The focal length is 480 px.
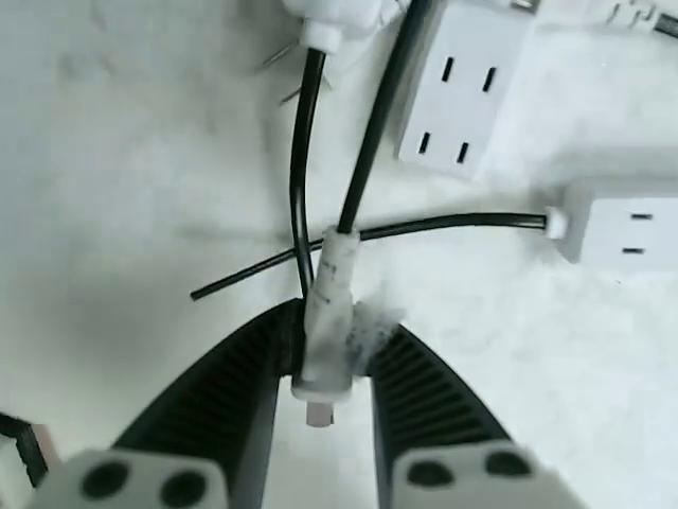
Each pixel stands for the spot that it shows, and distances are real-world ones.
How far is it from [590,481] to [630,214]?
0.137 meters

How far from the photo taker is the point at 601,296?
185mm

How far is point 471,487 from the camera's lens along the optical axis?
2.83 inches

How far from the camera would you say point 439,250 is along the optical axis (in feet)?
0.589

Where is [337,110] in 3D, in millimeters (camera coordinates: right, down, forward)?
(-4, -48, 161)

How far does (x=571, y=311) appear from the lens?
7.40 inches

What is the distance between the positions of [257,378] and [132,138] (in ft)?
0.350

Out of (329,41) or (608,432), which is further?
(608,432)

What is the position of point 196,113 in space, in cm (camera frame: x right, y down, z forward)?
(-5.2, -4.8, 16.2)

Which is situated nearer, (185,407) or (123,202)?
(185,407)

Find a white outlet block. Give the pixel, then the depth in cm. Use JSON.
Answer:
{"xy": [461, 97], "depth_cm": 13.7}

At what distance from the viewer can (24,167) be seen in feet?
0.560

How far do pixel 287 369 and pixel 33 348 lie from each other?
0.460ft

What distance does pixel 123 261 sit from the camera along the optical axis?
0.184 metres

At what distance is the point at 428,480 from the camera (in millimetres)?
75

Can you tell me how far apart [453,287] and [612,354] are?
73 millimetres

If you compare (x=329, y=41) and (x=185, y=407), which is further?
(x=329, y=41)

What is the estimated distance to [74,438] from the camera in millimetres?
217
